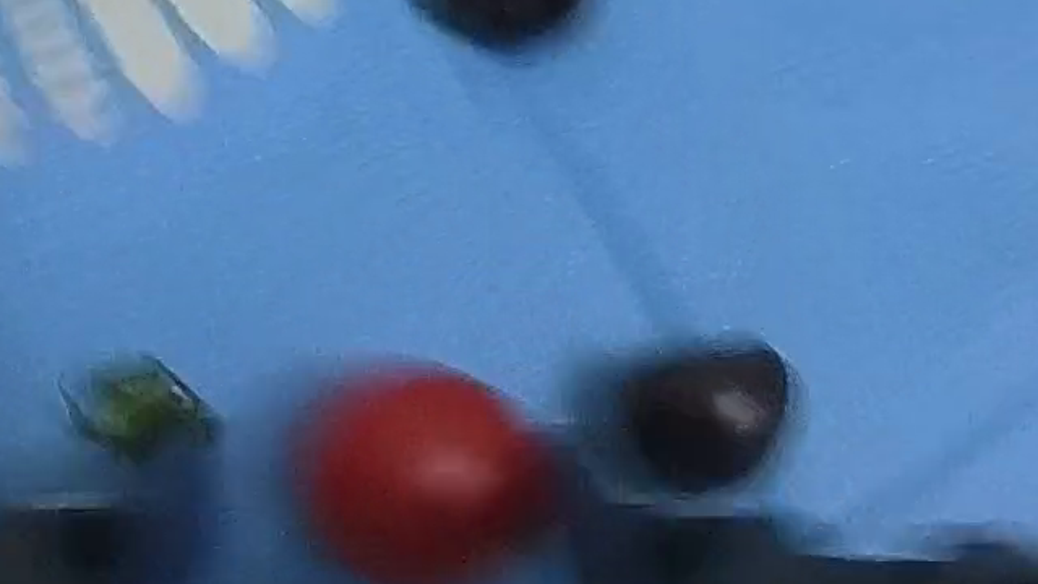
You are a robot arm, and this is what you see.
estimated width of the red fruit = 1 inch
